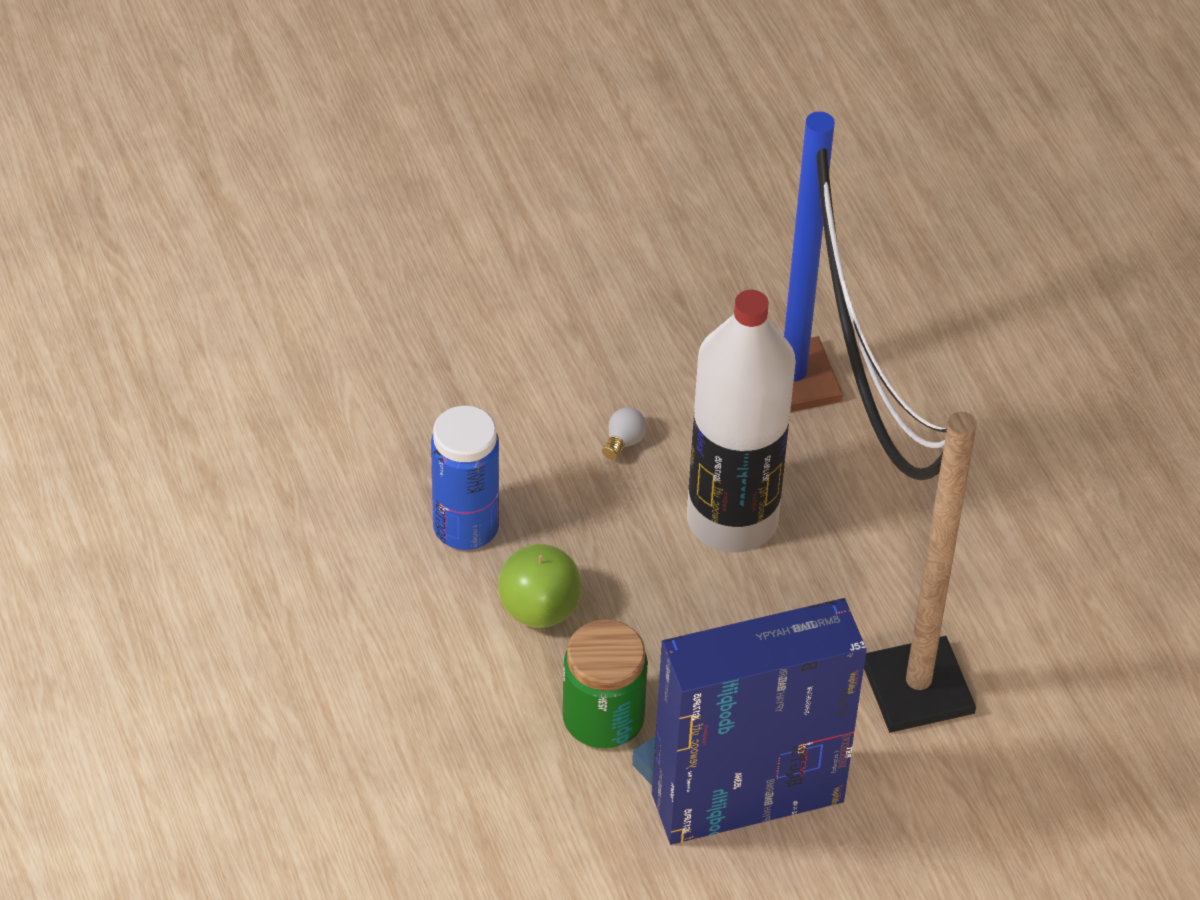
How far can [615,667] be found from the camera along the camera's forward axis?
3.04m

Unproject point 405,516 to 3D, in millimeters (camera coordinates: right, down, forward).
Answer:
(-185, 63, 3269)

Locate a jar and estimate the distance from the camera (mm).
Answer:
(465, 477), 3152 mm

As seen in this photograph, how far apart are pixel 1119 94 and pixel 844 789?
37.53 inches

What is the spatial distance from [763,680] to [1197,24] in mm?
1170

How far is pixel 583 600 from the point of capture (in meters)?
3.21

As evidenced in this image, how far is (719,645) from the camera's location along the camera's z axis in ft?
9.48

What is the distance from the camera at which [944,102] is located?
11.903 ft

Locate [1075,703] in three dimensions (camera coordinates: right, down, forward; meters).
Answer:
(0.437, 0.233, 3.154)

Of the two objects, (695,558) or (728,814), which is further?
(695,558)

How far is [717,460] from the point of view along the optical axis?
315.2 centimetres

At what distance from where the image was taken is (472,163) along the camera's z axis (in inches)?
140.04

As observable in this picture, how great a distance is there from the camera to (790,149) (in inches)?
140.95

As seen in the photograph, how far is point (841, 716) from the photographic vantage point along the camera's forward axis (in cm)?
296.5

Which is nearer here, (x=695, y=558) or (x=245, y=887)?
(x=245, y=887)

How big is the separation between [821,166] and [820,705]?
507mm

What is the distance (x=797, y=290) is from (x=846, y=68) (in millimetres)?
476

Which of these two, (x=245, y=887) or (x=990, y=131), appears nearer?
(x=245, y=887)
